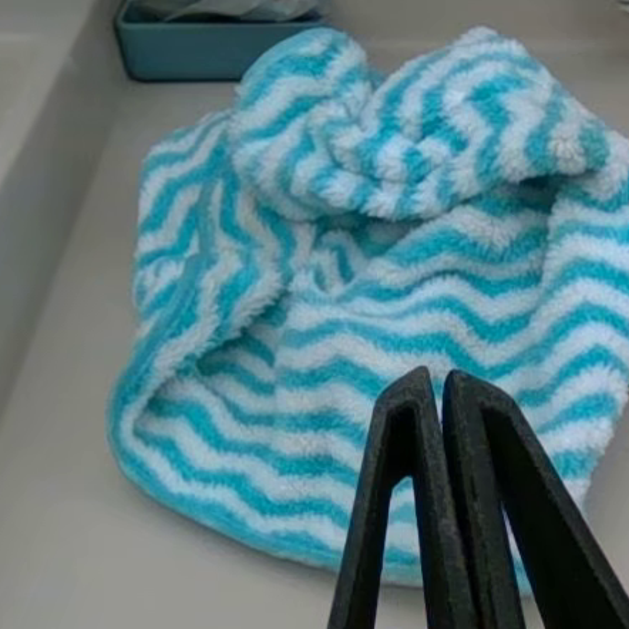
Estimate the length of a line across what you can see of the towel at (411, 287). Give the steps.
Real size ≈ 19.1 cm
Edge pixels: (157, 499), (605, 126)
Apparent size = √((605 − 157)² + (499 − 126)²) = 583 px
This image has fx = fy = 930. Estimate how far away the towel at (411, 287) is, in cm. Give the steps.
Depth = focal length × real size / apparent size = 930 × 19.1 / 583 = 30.5 cm
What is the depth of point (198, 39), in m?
0.47
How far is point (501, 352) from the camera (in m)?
0.32
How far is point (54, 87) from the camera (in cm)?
40.2
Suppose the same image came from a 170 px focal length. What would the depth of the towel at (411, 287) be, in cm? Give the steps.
Depth = focal length × real size / apparent size = 170 × 19.1 / 583 = 5.6 cm
